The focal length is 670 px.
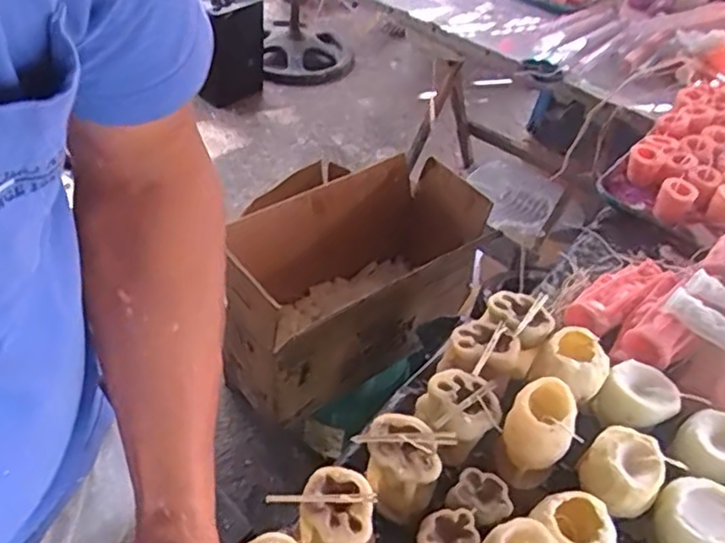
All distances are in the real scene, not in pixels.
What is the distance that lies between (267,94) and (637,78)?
1290 mm

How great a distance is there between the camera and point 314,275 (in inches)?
47.14

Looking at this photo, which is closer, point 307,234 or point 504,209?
point 307,234

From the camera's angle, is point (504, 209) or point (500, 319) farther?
point (504, 209)

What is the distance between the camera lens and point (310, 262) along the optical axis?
46.56 inches

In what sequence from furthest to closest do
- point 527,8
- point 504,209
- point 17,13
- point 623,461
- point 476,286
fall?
point 504,209 → point 476,286 → point 527,8 → point 623,461 → point 17,13

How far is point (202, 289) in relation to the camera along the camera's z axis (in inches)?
15.65

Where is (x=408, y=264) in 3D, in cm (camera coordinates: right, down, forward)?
(8.7, -1.4, 128.1)

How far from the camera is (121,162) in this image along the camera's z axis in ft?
1.284

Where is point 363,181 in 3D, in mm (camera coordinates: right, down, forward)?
(1, -155, 1147)

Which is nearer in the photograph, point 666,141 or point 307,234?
point 666,141

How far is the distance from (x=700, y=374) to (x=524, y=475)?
22.8cm

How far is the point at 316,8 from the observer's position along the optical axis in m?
2.469

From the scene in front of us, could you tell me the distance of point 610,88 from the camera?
1239mm

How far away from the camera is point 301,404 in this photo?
1.093m

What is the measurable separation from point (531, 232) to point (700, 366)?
2.951ft

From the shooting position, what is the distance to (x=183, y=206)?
1.288 ft

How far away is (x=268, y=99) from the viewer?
7.190 feet

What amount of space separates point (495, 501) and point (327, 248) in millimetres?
675

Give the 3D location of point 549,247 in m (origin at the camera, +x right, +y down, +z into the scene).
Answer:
(0.475, -0.061, 1.696)

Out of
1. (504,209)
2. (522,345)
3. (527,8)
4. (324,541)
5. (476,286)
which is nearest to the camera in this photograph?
(324,541)

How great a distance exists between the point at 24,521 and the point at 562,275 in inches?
27.25

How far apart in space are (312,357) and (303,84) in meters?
1.426
